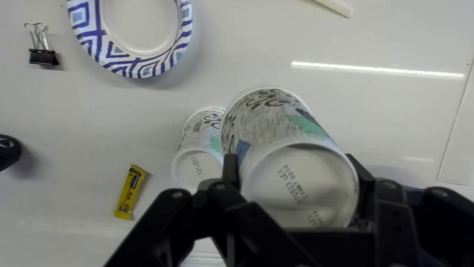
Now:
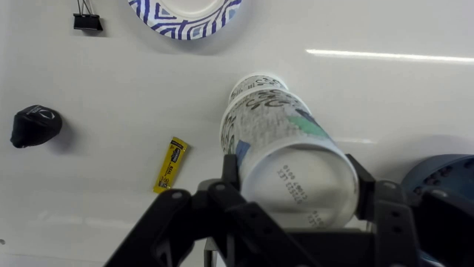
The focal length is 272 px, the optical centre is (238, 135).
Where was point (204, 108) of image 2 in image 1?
[161, 138]
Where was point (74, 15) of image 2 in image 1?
[30, 50]
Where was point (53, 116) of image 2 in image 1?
[11, 144]
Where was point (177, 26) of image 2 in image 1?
[128, 65]
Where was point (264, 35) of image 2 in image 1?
[214, 72]
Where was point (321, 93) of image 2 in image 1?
hidden
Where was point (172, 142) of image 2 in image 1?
[131, 170]
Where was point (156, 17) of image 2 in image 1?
[108, 56]
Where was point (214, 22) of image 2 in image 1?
[163, 63]
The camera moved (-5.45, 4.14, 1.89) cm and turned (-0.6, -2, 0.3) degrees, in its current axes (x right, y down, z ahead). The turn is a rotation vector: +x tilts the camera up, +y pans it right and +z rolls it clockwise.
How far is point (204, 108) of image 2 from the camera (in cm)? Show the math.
Match in image 1: (161, 138)
Lens distortion: small
With the camera's turn undone = (161, 138) rotated by (0.6, 2, -0.3) degrees = (171, 136)
Disparity in x = 171 - 204 = -33 px
Pixels from centre = 171 - 238 = -67 px
Depth = (focal length * move right - pixels from centre * move ahead) / disparity = (272 * (-5.45) - (-67) * 1.89) / (-33) = (-1482.4 - (-126.63)) / (-33) = -1355.77 / (-33) = 41.1 cm
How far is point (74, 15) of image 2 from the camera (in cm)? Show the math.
Match in image 1: (30, 50)
Lens distortion: small
With the camera's turn undone = (30, 50) rotated by (0.6, 2, -0.3) degrees = (44, 50)
Disparity in y = 50 - 15 = 35 px
Pixels from centre = 50 - 135 = -85 px
Depth = (focal length * move down - pixels from centre * move ahead) / disparity = (272 * 4.14 - (-85) * 1.89) / 35 = (1126.08 - (-160.65)) / 35 = 1286.73 / 35 = 36.8 cm
